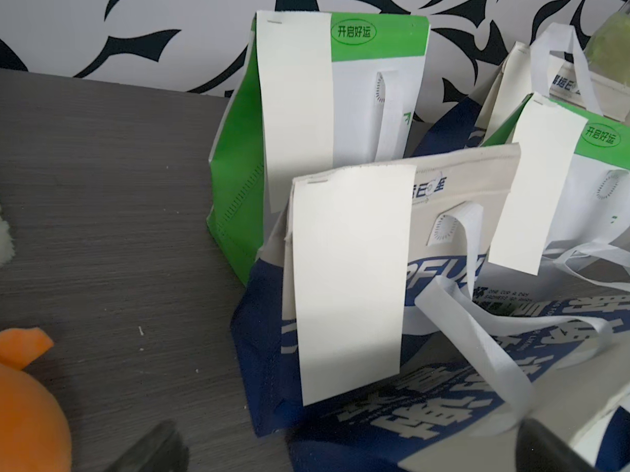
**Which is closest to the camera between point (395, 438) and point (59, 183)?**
Point (395, 438).

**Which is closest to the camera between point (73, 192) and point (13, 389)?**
Point (13, 389).

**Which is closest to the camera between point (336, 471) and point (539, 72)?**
Point (336, 471).

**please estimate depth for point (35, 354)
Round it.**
29 cm.

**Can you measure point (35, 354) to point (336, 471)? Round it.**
25 cm.

